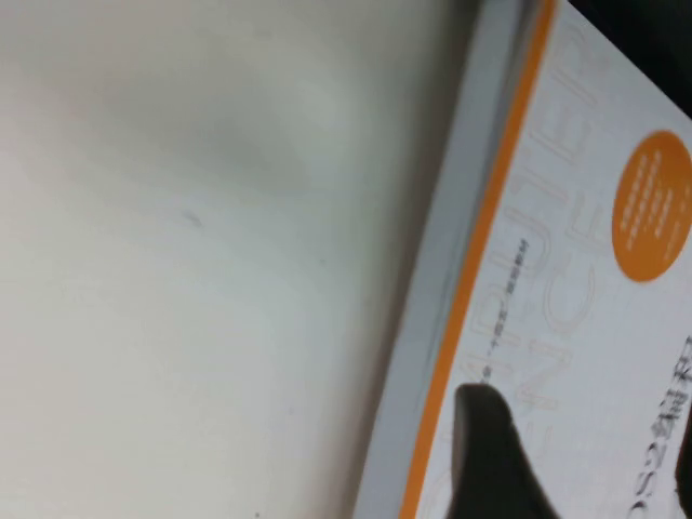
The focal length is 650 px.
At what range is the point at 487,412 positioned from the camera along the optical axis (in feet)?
0.328

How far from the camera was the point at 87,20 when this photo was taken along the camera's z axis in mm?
142

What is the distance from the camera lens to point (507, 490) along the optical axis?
0.079 metres

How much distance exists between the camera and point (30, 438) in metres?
0.146

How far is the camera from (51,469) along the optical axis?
0.149m

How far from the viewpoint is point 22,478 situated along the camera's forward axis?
0.146 m

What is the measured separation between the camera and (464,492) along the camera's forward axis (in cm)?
7.9

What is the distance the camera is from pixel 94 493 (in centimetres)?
15.7

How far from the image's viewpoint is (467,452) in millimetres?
88
